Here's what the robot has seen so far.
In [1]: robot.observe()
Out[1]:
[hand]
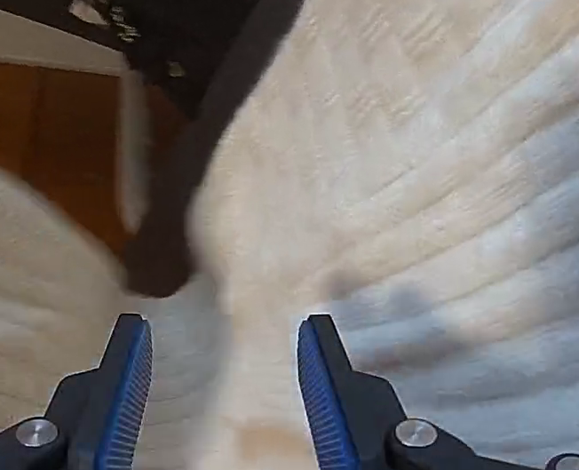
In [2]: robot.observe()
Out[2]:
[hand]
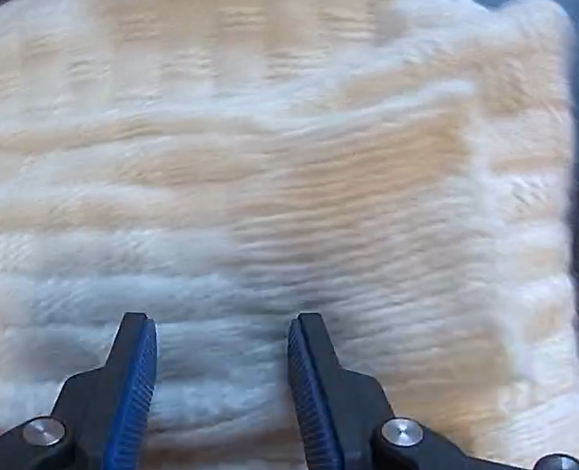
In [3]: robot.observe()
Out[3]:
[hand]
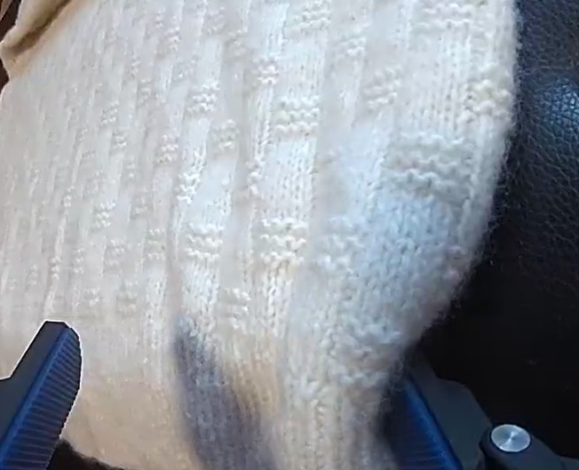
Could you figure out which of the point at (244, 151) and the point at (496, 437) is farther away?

The point at (244, 151).

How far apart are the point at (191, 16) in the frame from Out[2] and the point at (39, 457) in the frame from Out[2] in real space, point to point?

0.19 meters.

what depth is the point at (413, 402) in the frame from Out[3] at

0.10 meters.

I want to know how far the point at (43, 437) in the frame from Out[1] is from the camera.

0.08 meters.

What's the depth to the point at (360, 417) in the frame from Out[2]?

0.10 meters.

